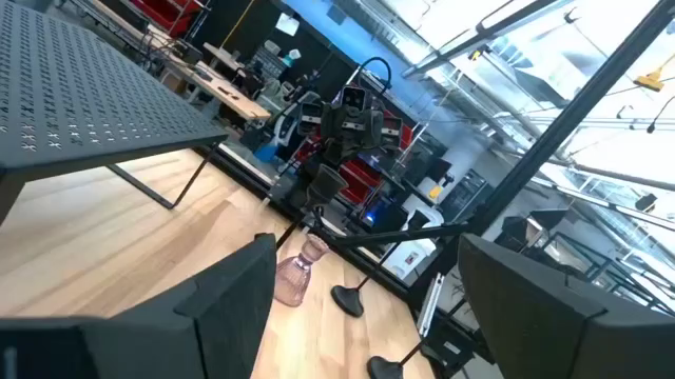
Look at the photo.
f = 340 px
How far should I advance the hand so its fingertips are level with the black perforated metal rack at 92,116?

154 millimeters

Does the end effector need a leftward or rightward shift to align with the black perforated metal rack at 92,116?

left

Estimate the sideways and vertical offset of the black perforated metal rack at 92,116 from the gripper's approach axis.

192 millimeters left; 24 millimeters up

